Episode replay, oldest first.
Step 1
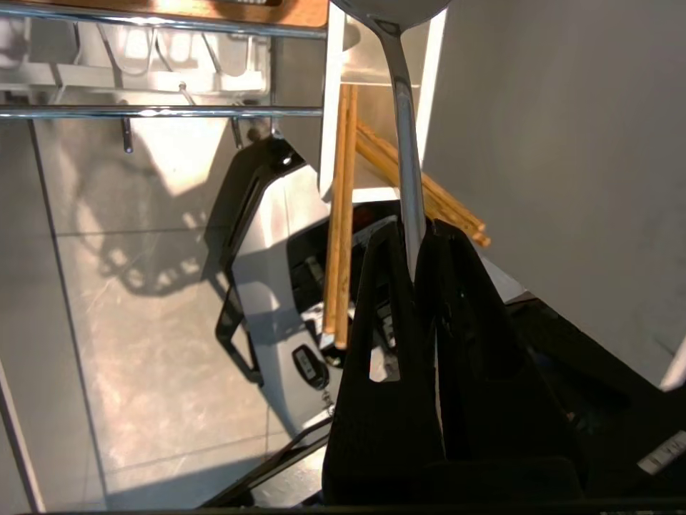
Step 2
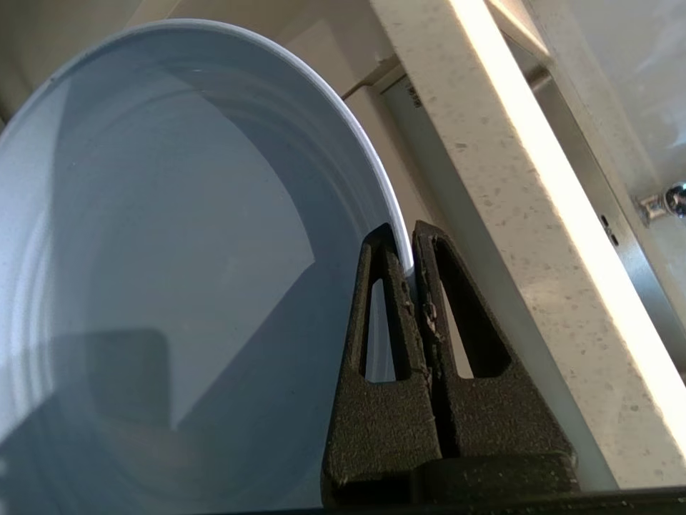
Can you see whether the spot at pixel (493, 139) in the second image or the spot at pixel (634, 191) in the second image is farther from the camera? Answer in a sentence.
I'd go with the spot at pixel (634, 191) in the second image.

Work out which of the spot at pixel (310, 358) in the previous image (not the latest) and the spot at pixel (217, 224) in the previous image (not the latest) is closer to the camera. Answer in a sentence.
That's the spot at pixel (310, 358) in the previous image (not the latest).

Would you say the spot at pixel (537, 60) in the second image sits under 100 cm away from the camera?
yes

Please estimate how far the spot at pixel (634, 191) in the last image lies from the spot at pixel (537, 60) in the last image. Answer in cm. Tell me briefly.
Roughly 26.7 cm in a straight line.

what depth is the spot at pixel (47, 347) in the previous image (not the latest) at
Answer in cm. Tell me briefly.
About 65.6 cm from the camera.

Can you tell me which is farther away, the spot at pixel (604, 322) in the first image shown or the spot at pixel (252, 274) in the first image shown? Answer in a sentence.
The spot at pixel (252, 274) in the first image shown is further away.

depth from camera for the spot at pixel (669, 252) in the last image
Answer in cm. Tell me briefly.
Roughly 71.7 cm.

